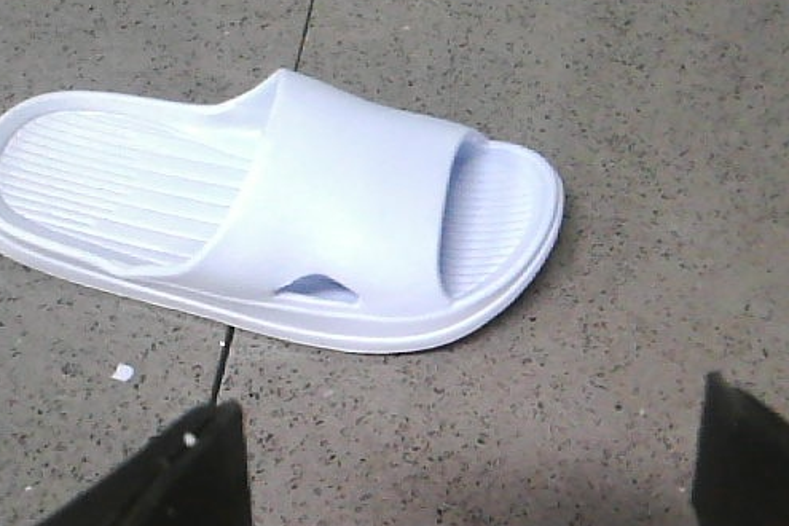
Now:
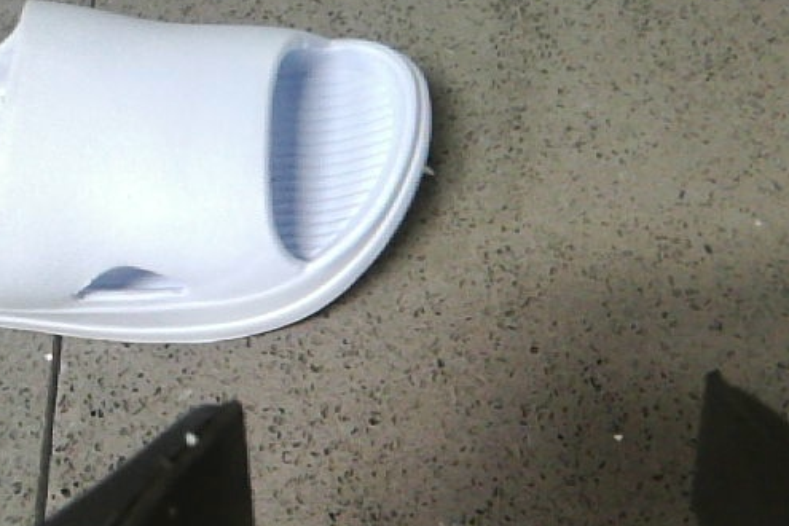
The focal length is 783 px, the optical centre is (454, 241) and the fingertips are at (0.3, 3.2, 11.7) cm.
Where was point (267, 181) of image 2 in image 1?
[439, 230]
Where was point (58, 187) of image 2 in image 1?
[288, 206]
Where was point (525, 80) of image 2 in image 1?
[627, 199]
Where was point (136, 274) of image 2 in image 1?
[324, 284]
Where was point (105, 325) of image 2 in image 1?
[280, 323]
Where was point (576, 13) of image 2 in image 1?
[672, 157]
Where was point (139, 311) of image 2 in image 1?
[314, 314]
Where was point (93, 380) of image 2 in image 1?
[255, 368]
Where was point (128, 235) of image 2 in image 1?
[330, 251]
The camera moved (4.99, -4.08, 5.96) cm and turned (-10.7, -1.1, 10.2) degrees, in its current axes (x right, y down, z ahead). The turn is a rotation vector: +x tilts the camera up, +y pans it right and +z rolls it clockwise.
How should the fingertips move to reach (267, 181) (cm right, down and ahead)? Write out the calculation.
Match in image 1: (439, 230)
Lens distortion: small
Without the rotation = (439, 230) rotated by (10.7, 1.1, -10.2) degrees = (439, 84)
Shift in x = 439 - 267 = 172 px
Pixels from centre = 439 - 454 = -15 px
Depth = (focal length * move right - pixels from centre * move ahead) / shift = (783 * 4.99 - (-15) * 5.96) / 172 = (3907.17 - (-89.4)) / 172 = 3996.57 / 172 = 23.2 cm
Right of the camera = (x - centre x) * depth / focal length = (267 - 454) * 23.2 / 783 = -5.5 cm
Down from the camera = (y - centre y) * depth / focal length = (181 - 241) * 23.2 / 783 = -1.8 cm
Offset = (right, down, depth) - fingertips = (-5.5, -1.8, 23.2) - (0.3, 3.2, 11.7) = (-5.8, -5.0, 11.5) cm
Between the fingers? no
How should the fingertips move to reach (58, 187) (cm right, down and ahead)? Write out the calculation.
Match in image 1: (288, 206)
Lens distortion: small
Without the rotation = (288, 206) rotated by (10.7, 1.1, -10.2) degrees = (283, 87)
Shift in x = 283 - 58 = 225 px
Pixels from centre = 283 - 454 = -171 px
Depth = (focal length * move right - pixels from centre * move ahead) / shift = (783 * 4.99 - (-171) * 5.96) / 225 = (3907.17 - (-1019.16)) / 225 = 4926.33 / 225 = 21.9 cm
Right of the camera = (x - centre x) * depth / focal length = (58 - 454) * 21.9 / 783 = -11.1 cm
Down from the camera = (y - centre y) * depth / focal length = (187 - 241) * 21.9 / 783 = -1.5 cm
Offset = (right, down, depth) - fingertips = (-11.1, -1.5, 21.9) - (0.3, 3.2, 11.7) = (-11.4, -4.7, 10.2) cm
Between the fingers? no
